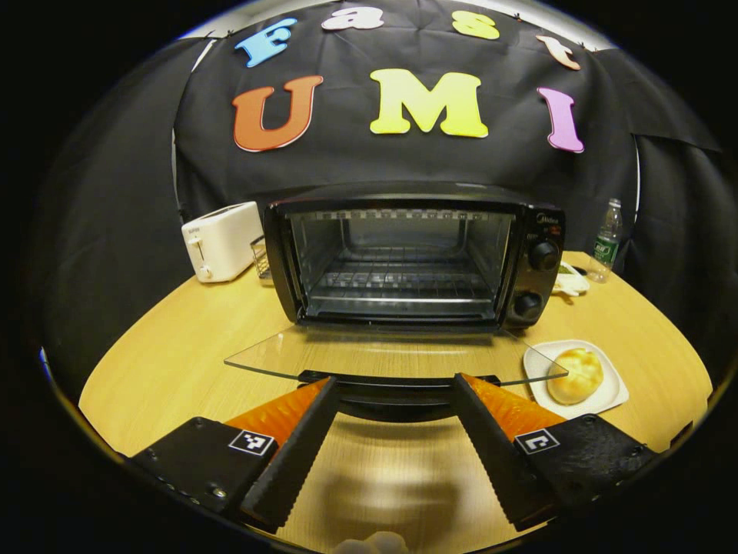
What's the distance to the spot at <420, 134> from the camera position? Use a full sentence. In this image, the depth of the spot at <420, 134> is roughly 51.6 centimeters.
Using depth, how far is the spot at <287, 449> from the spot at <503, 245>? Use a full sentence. The segment joining the spot at <287, 449> and the spot at <503, 245> has a length of 26.9 centimeters.
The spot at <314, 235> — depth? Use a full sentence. The distance from the camera to the spot at <314, 235> is 31.7 centimeters.
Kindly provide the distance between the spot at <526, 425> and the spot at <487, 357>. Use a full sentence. The 3D distance between the spot at <526, 425> and the spot at <487, 357> comes to 19.5 centimeters.
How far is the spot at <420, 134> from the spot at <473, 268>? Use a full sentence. The distance from the spot at <420, 134> to the spot at <473, 268> is 43.6 centimeters.
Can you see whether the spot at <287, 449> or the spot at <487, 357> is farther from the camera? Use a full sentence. Ranking the spot at <287, 449> and the spot at <487, 357> by depth, the farther comes out as the spot at <487, 357>.
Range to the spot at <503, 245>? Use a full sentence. In this image, the depth of the spot at <503, 245> is roughly 23.5 centimeters.
